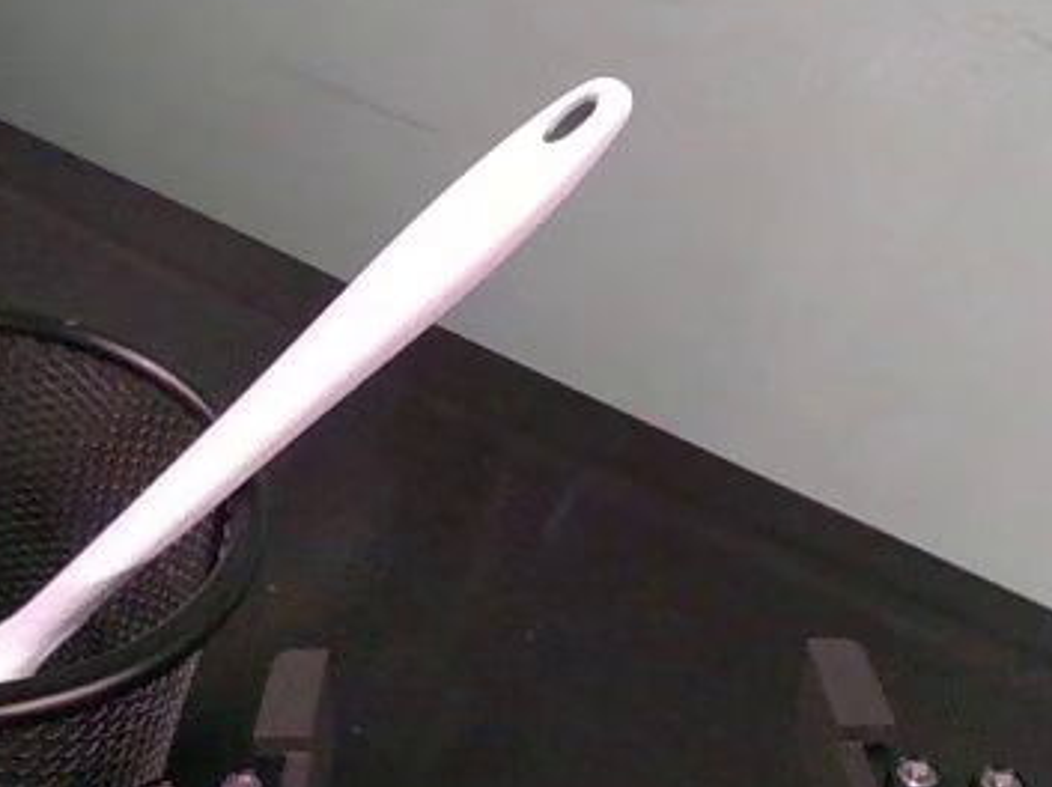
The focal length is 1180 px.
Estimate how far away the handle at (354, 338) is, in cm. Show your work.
True size ≈ 12.9 cm
Opposite edges: (30, 648), (621, 84)
Apparent size = √((621 − 30)² + (648 − 84)²) = 817 px
Depth = focal length × true size ÷ apparent size = 1180 × 12.9 ÷ 817 = 18.6 cm
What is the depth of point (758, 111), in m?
0.683
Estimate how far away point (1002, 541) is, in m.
0.734
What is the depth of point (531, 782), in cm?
28.4
